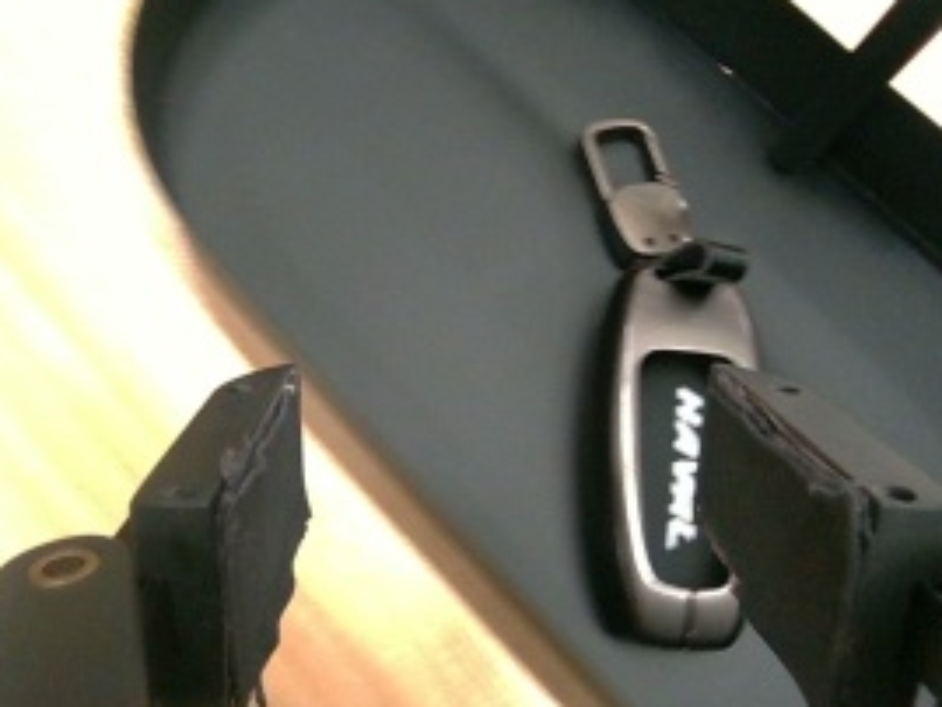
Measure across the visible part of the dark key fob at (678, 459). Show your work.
Physical size ≈ 8.1 cm
Edges: (668, 645), (688, 289)
Size in the image = √((688 − 668)² + (645 − 289)²) = 357 px
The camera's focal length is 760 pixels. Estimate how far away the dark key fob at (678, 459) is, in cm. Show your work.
Depth = focal length × physical size / size in the image = 760 × 8.1 / 357 = 17.2 cm
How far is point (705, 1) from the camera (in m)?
0.211
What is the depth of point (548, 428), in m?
0.188
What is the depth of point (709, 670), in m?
0.172
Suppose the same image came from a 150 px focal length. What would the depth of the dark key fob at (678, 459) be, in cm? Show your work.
Depth = focal length × physical size / size in the image = 150 × 8.1 / 357 = 3.4 cm
